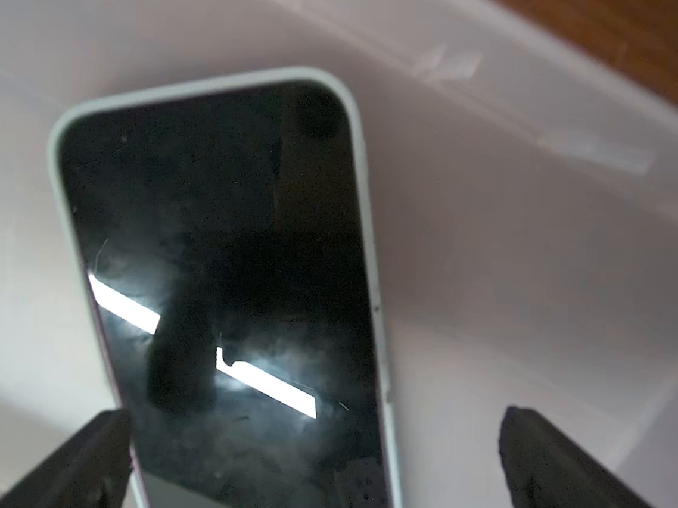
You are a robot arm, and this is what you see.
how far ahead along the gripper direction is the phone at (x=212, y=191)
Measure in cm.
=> 3.4 cm.
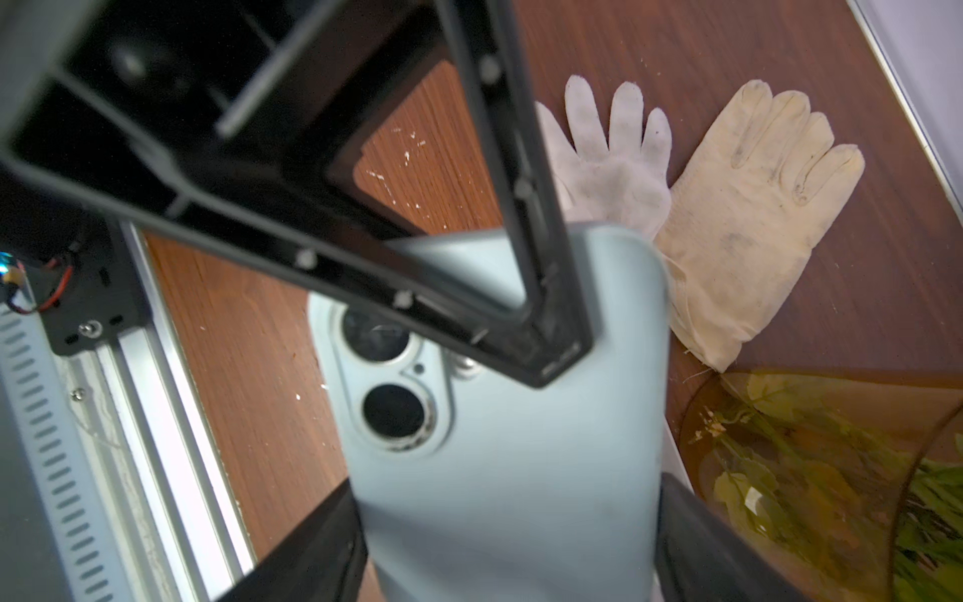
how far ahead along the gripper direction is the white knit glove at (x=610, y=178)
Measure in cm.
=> 26.1 cm.
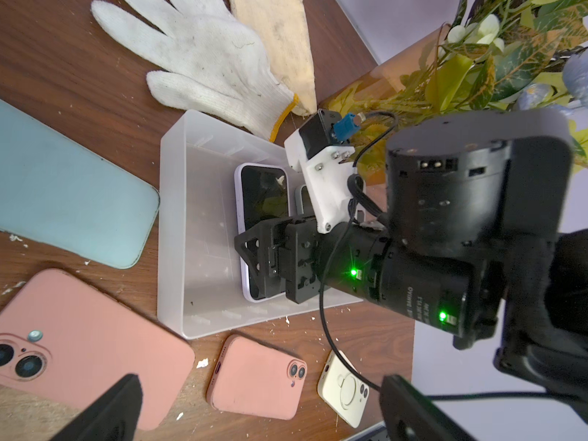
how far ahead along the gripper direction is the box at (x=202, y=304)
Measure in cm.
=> 14.2 cm.
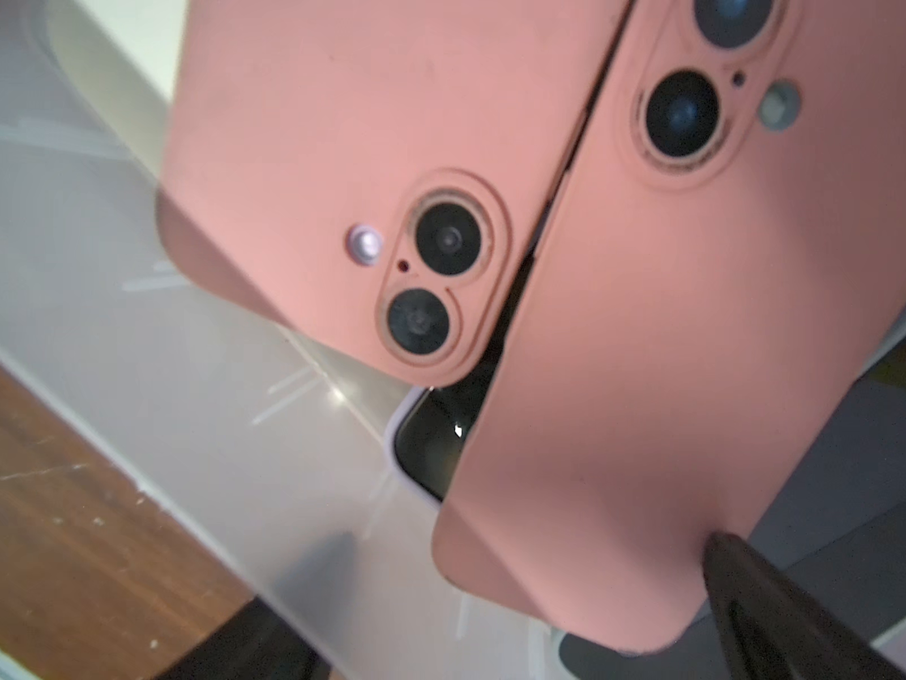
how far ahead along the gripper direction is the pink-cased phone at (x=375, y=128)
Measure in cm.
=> 1.2 cm.
